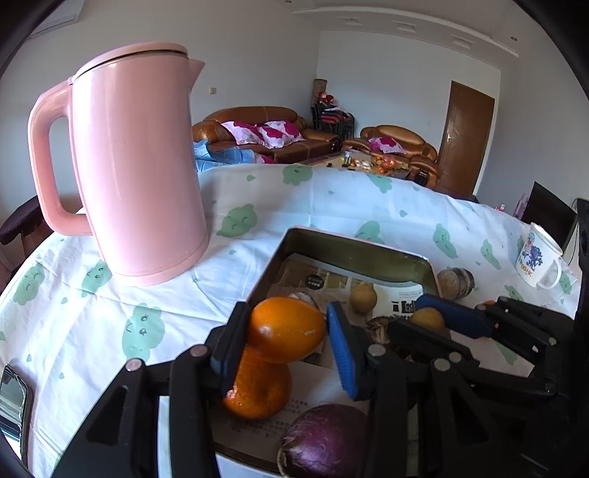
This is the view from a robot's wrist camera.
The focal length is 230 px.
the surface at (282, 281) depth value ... 0.22 m
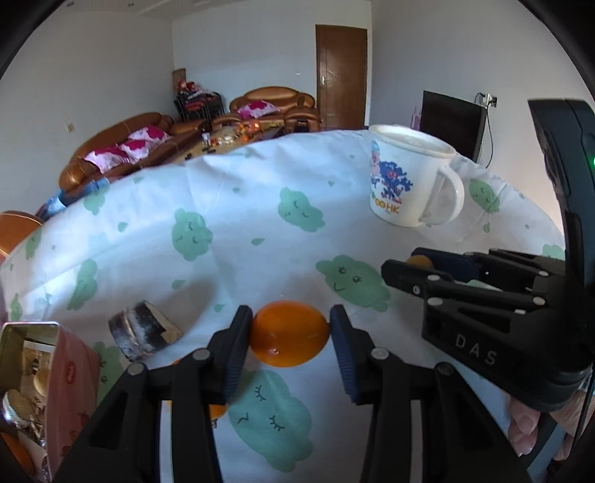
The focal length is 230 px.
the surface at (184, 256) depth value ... 0.21 m
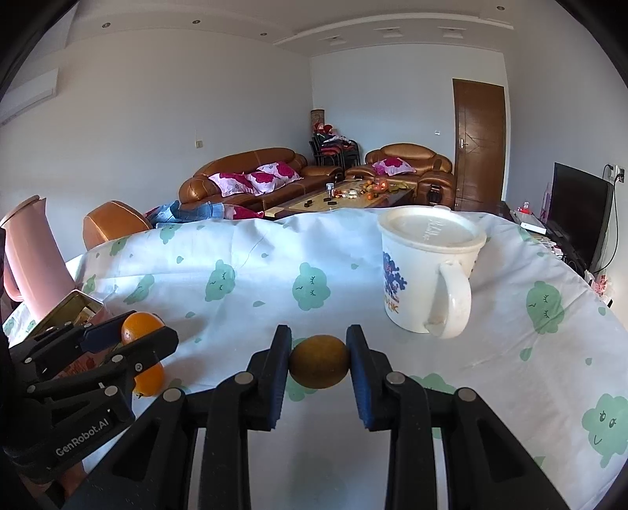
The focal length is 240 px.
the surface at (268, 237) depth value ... 0.32 m
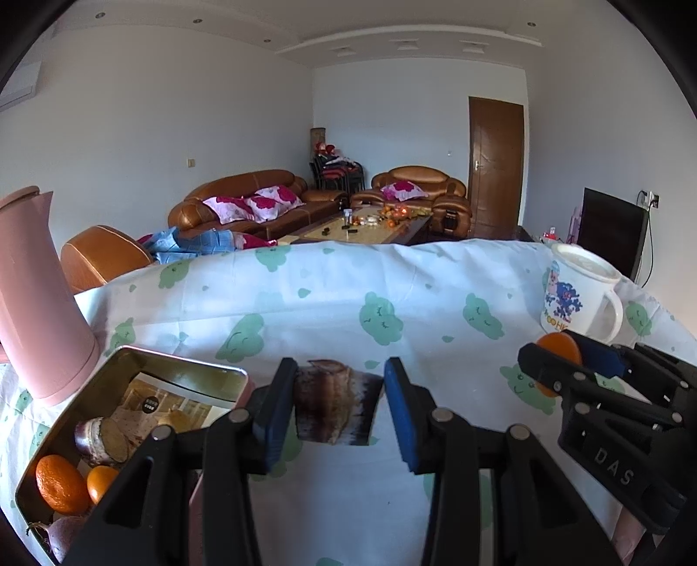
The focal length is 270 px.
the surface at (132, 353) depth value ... 0.19 m
